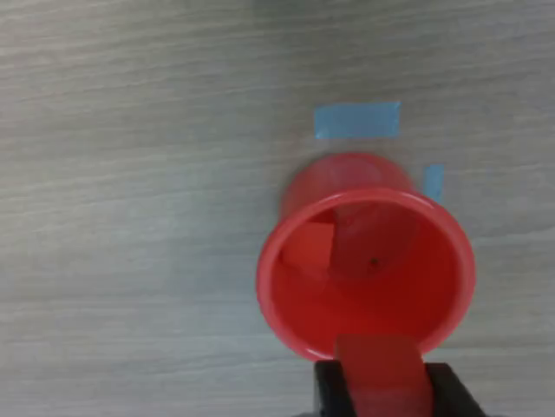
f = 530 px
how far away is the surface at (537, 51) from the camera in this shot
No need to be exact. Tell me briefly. From the viewpoint of this photo, the surface at (537, 51) is 26cm away.
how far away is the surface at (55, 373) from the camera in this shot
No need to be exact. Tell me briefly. From the viewpoint of this photo, the surface at (55, 373) is 36cm away.
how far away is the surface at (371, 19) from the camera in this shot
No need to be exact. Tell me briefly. From the viewpoint of this photo, the surface at (371, 19) is 26cm away.
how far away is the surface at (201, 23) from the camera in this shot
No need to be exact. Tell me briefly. From the viewpoint of this photo, the surface at (201, 23) is 26cm away.
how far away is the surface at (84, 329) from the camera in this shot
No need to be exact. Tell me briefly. From the viewpoint of this photo, the surface at (84, 329) is 34cm away.
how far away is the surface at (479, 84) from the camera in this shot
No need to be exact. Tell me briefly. From the viewpoint of this photo, the surface at (479, 84) is 27cm away.
